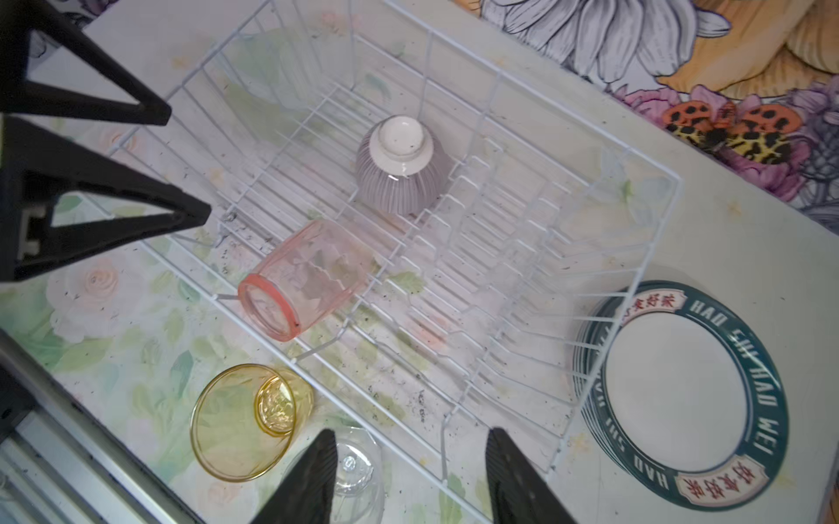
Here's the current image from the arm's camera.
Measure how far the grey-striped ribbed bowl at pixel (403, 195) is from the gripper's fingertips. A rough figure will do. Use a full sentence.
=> Measured at the fingertips, my distance to the grey-striped ribbed bowl is 27 cm.
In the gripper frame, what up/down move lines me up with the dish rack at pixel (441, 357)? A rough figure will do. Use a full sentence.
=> The up/down move of the end effector in its own frame that lines it up with the dish rack at pixel (441, 357) is 14 cm down.
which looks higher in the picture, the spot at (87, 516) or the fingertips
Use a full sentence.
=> In the picture, the fingertips appear higher than the spot at (87, 516).
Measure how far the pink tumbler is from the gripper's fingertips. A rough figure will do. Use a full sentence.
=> Measured at the fingertips, my distance to the pink tumbler is 19 cm.
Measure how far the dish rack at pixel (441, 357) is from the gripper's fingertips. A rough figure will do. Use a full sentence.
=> Measured at the fingertips, my distance to the dish rack is 25 cm.
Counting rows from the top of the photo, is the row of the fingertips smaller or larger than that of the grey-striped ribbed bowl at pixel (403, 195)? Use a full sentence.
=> The row number is larger for the fingertips.
